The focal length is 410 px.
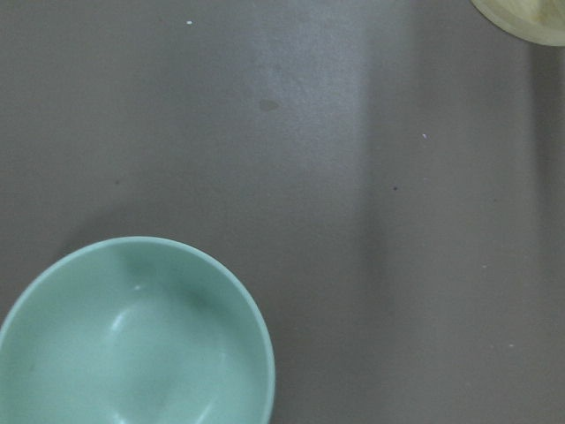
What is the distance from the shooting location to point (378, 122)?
11.17 inches

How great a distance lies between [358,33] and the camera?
11.56 inches

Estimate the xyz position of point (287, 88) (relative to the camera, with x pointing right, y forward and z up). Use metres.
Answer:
(0.003, 0.284, 0.085)

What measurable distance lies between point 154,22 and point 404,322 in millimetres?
266

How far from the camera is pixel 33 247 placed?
10.10 inches

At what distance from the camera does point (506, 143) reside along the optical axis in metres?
0.286

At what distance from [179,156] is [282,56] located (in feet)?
0.331

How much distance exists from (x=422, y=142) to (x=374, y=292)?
0.356ft

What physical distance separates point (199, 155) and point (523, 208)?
22.3 cm

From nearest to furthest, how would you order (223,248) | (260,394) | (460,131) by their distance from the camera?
(260,394)
(223,248)
(460,131)

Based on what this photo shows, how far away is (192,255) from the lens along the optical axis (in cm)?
20.8

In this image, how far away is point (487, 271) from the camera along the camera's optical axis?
0.271 meters

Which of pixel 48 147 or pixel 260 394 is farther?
pixel 48 147

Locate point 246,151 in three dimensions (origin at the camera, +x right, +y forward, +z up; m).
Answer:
(-0.025, 0.275, 0.040)

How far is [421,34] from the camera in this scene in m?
0.296

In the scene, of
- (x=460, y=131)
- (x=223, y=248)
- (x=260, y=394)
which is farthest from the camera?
(x=460, y=131)

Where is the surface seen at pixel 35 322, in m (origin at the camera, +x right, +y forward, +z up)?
(-0.127, 0.209, -0.057)

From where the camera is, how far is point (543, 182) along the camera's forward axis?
0.929ft

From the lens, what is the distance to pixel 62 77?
0.275m

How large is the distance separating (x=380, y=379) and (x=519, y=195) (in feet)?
0.512

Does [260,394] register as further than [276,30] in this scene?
No

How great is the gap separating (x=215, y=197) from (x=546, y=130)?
237 mm

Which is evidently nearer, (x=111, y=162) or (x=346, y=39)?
(x=111, y=162)
